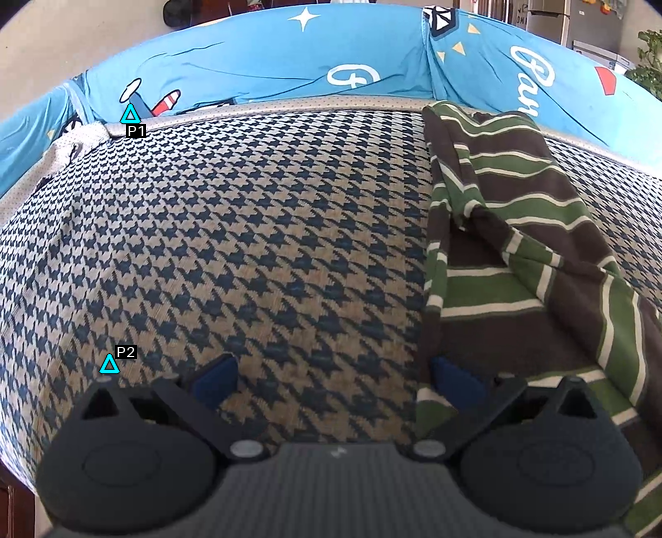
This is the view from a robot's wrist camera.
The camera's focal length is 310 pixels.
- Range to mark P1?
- approx. 16.8 inches
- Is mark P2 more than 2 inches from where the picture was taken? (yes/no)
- yes
